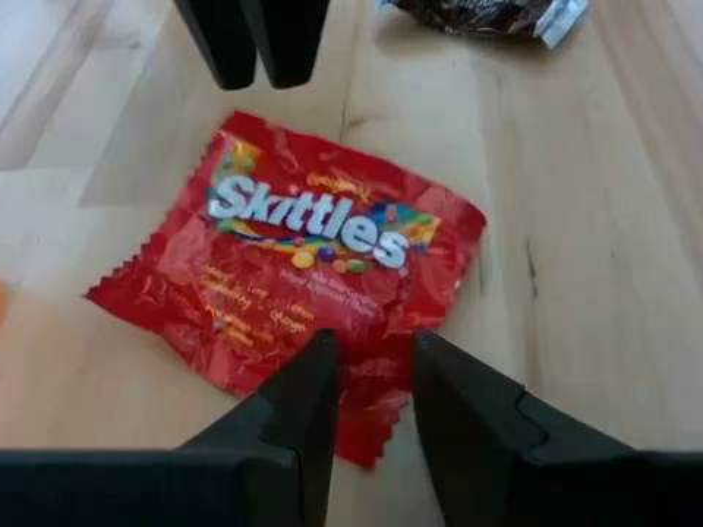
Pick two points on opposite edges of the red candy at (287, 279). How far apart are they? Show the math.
Real size ≈ 7.2 cm
Edge pixels: (225, 388), (359, 154)
Size in pixels = √((359 - 225)² + (388 - 154)²) = 270 px
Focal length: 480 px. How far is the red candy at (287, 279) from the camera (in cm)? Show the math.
Distance = focal length × real size / size in pixels = 480 × 7.2 / 270 = 12.8 cm
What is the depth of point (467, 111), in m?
0.153
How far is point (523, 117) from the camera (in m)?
0.148
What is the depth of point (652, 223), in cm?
12.0
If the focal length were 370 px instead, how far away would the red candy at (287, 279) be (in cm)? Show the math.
Distance = focal length × real size / size in pixels = 370 × 7.2 / 270 = 9.9 cm
